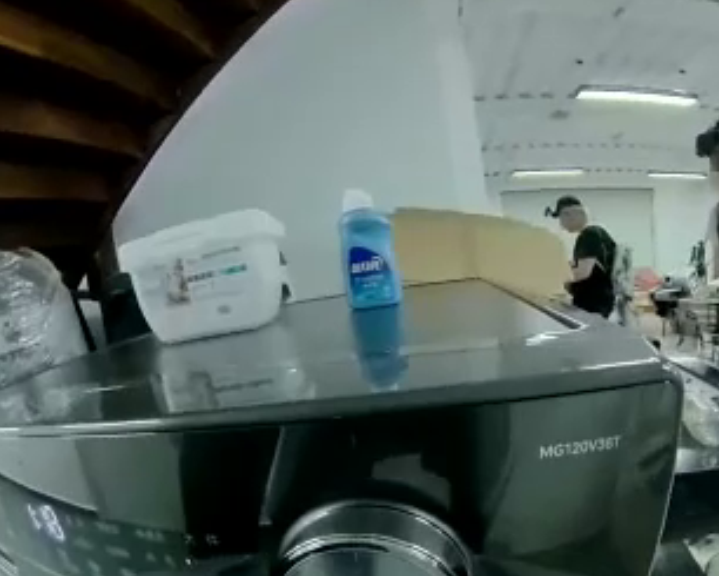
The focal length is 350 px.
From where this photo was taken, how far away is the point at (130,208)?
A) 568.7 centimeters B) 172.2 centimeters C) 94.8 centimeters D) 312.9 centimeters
B) 172.2 centimeters
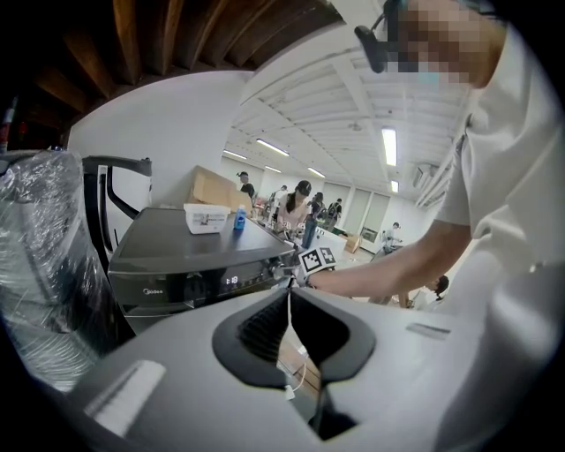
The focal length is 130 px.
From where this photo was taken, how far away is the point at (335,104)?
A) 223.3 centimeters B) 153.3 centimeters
B) 153.3 centimeters
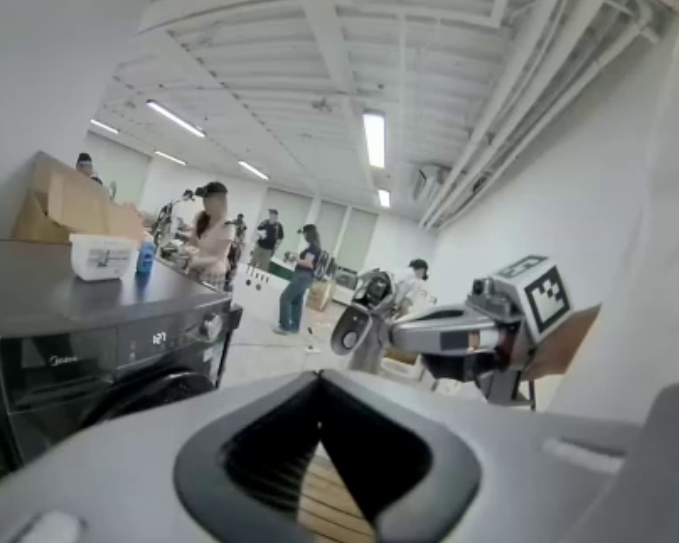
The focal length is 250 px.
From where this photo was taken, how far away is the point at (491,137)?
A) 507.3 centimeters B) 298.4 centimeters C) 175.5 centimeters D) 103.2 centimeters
C) 175.5 centimeters
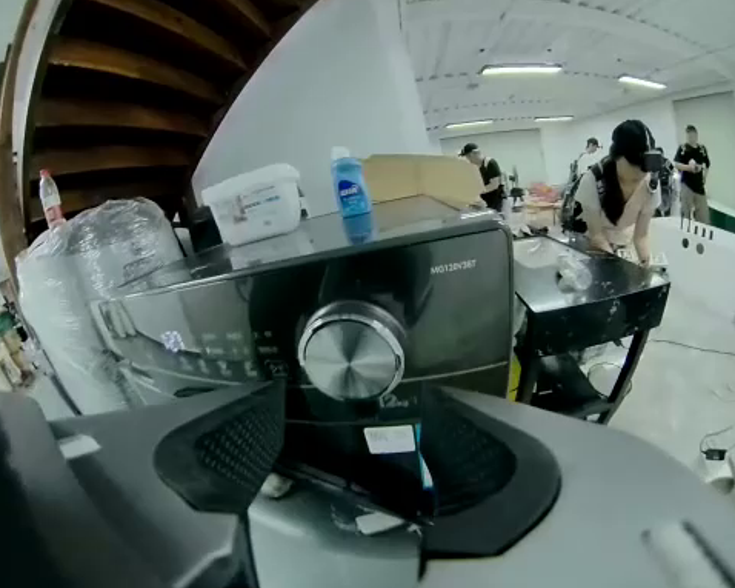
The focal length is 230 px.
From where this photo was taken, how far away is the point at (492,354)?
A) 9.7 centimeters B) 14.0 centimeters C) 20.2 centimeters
B) 14.0 centimeters
